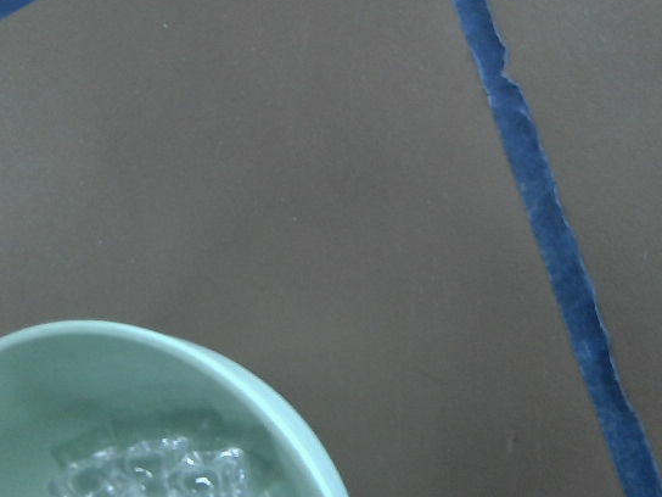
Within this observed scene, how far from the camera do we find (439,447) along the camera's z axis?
163mm

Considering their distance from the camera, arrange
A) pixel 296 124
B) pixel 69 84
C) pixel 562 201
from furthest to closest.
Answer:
pixel 69 84 > pixel 296 124 > pixel 562 201

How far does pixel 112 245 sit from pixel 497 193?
0.13m

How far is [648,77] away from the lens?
0.16m

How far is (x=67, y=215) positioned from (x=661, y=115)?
0.642 feet

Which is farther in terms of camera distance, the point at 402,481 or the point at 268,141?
the point at 268,141

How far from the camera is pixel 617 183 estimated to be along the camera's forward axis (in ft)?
0.51

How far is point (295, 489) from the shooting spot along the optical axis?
167 mm

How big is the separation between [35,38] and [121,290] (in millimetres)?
105

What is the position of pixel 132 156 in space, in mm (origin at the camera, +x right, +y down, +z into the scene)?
(-71, -33, 201)

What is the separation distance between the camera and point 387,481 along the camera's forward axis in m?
0.17

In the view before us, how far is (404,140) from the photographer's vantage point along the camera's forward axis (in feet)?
0.57

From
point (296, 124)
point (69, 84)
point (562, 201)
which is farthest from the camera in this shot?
point (69, 84)

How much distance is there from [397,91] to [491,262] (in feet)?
0.20

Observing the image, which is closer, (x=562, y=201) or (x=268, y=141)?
(x=562, y=201)

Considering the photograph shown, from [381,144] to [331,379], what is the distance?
0.07 m

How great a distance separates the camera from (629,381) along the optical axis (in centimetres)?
15.1

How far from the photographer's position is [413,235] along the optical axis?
17.1cm

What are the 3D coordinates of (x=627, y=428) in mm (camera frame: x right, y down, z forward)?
(80, 48, 150)

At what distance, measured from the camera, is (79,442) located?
0.575 feet

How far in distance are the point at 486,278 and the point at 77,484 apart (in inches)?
5.61

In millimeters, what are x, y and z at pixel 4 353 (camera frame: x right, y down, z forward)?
(-92, 30, 157)
